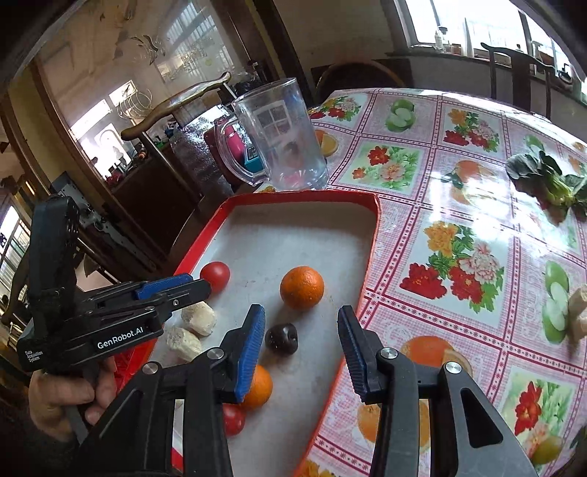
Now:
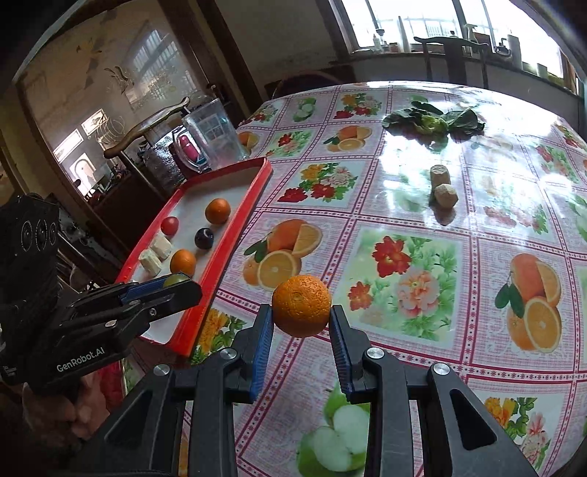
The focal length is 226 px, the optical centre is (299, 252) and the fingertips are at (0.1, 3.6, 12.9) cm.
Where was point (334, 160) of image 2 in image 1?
[467, 222]
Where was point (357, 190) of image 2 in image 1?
[506, 295]
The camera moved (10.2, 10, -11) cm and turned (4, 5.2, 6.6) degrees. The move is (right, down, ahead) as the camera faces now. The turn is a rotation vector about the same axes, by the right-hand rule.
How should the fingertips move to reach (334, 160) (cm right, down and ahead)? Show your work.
Match in image 1: (467, 222)
Lens distortion: too large to triangulate
Estimated depth ≈ 31.2 cm
Right of the camera ≈ 5.2 cm
Down from the camera ≈ -13.5 cm
From the fingertips = (right, down, depth) - fingertips = (5.2, -13.5, 31.2) - (0.1, 3.6, 12.9) = (5.1, -17.1, 18.3) cm
Would closing now pinch that exact spot? no
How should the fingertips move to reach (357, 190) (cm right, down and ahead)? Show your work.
Match in image 1: (506, 295)
Lens distortion: too large to triangulate
Estimated depth ≈ 25.2 cm
Right of the camera ≈ 6.8 cm
Down from the camera ≈ -7.3 cm
From the fingertips = (right, down, depth) - fingertips = (6.8, -7.3, 25.2) - (0.1, 3.6, 12.9) = (6.7, -10.9, 12.3) cm
Would closing now pinch that exact spot? no
